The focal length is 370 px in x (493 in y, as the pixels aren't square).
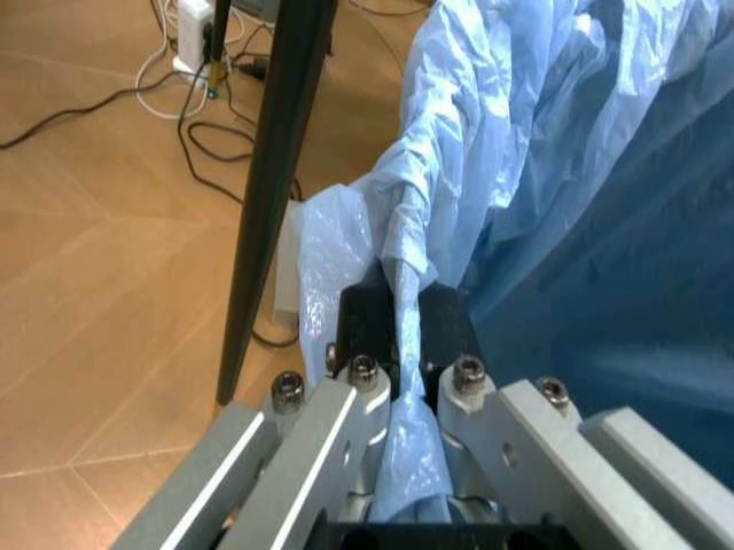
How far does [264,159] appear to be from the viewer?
0.359 metres

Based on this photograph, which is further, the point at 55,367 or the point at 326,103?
the point at 326,103

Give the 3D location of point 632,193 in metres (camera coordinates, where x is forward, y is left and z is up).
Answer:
(0.173, -0.126, 0.030)

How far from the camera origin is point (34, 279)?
67.2 centimetres

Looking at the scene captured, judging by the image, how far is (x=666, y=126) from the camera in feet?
0.530

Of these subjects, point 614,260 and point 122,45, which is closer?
point 614,260

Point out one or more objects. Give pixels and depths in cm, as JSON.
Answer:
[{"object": "black table leg", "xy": [275, 182], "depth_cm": 37.3}, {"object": "bag", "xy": [552, 173], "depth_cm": 16.7}]

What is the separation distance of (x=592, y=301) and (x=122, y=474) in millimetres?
673

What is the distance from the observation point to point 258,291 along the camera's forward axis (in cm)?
45.6

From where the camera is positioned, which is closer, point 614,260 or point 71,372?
point 614,260

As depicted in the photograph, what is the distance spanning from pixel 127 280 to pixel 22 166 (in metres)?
0.305

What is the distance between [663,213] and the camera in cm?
16.8

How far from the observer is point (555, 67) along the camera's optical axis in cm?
15.1

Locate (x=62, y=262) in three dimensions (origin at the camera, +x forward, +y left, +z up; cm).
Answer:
(70.3, 58.1, 2.0)

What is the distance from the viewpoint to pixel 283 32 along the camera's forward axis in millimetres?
304

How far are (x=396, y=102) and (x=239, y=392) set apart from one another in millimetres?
1019

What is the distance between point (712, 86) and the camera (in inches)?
6.03

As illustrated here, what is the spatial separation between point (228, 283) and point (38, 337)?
0.324 meters
